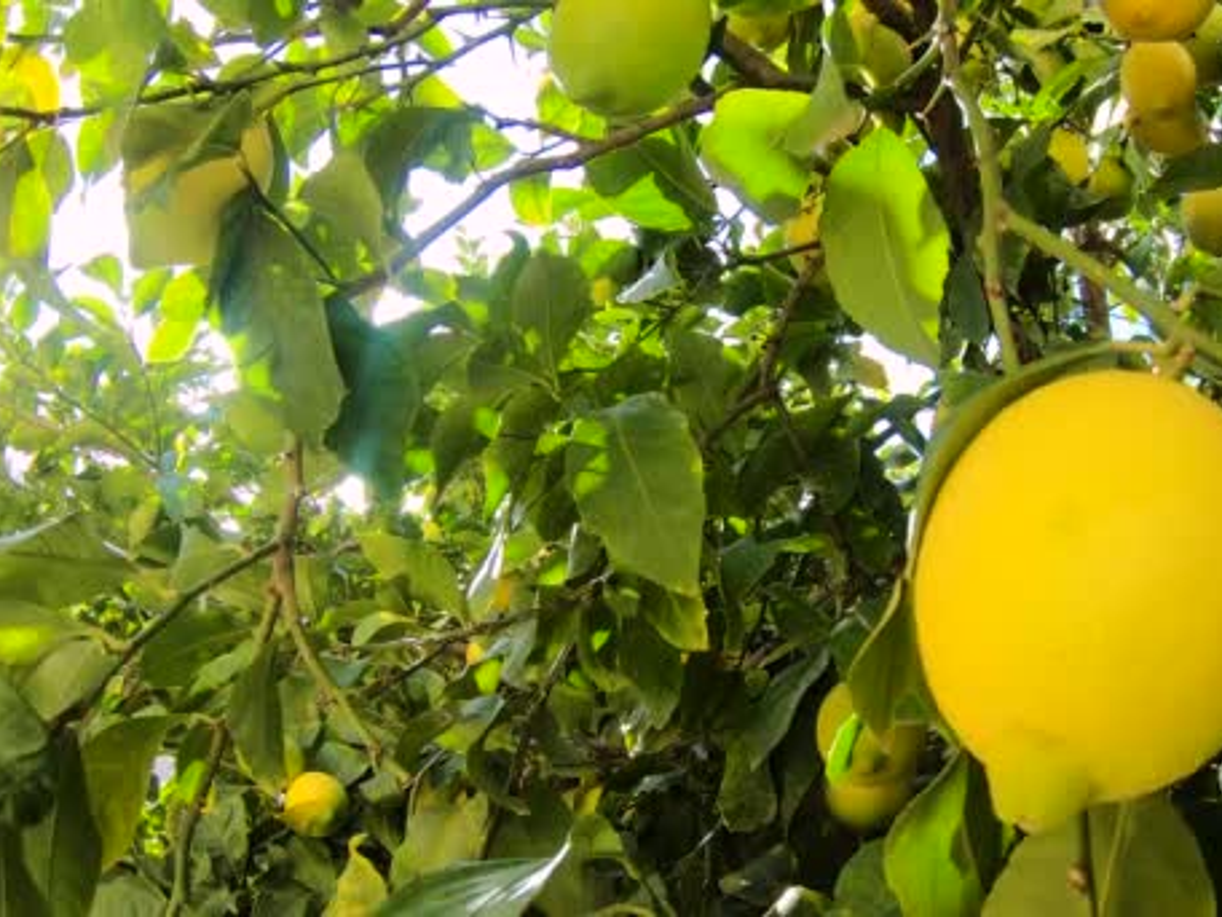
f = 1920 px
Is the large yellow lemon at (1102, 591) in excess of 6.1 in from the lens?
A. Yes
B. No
A.
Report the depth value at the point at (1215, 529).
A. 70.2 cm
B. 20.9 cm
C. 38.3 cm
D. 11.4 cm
C.
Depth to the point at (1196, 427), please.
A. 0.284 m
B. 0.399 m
B.
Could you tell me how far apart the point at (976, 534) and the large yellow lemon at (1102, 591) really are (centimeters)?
3.2 cm
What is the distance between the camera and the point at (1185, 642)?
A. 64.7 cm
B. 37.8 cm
B.
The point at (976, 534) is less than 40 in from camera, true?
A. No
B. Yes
B.
